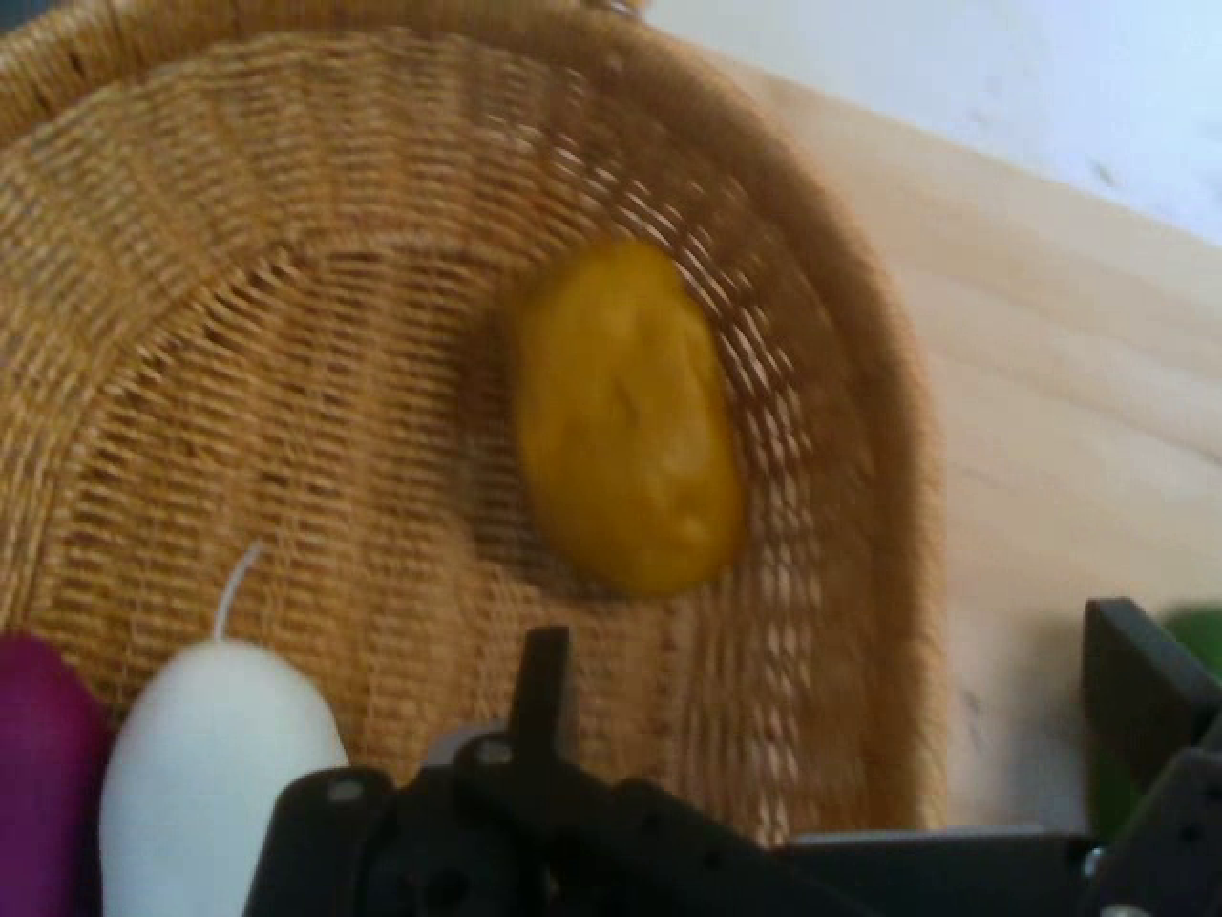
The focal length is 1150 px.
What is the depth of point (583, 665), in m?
0.309
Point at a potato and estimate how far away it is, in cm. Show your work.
Position in the image: (629, 409)
Opposite edges: (593, 245), (652, 596)
Apparent span = √((652 - 593)² + (596 - 245)²) = 356 px
Physical span ≈ 9.0 cm
Distance = focal length × physical span / apparent span = 1150 × 9.0 / 356 = 29.1 cm
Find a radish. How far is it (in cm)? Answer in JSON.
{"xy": [212, 767], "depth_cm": 24.7}
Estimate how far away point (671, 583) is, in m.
0.283
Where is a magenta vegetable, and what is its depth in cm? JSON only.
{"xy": [39, 767], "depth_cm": 24.8}
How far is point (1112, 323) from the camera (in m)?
0.356
